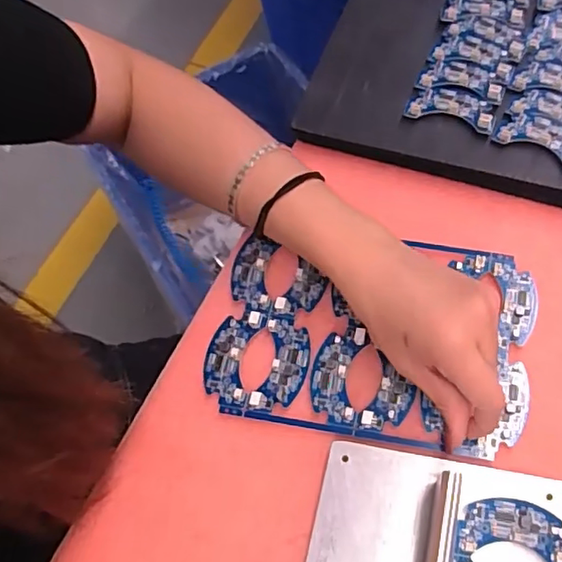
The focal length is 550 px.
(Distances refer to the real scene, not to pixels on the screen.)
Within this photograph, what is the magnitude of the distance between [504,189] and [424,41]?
0.142 m

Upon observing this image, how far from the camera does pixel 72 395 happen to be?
27.4 cm

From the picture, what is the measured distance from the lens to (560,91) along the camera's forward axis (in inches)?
15.29

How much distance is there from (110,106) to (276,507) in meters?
0.267

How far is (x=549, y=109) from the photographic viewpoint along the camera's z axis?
0.383 meters

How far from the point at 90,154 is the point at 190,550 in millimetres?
908

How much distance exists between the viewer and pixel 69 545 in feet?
1.110

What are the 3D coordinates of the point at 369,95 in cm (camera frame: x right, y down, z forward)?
(7.2, -14.1, 43.0)

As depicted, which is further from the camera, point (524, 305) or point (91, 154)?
point (91, 154)

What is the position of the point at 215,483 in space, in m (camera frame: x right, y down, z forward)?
(-0.038, 0.128, 0.344)

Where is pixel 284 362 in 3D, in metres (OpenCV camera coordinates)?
(0.005, 0.054, 0.356)

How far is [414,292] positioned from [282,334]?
0.352 ft

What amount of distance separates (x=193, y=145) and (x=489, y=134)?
8.14 inches

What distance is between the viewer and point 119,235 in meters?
1.538

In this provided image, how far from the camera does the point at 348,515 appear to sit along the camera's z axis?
30.3 cm

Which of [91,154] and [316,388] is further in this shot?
[91,154]

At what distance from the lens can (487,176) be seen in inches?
14.90

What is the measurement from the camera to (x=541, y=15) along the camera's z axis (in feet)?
1.392

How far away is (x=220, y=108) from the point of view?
0.385m

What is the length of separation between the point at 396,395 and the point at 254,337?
102mm
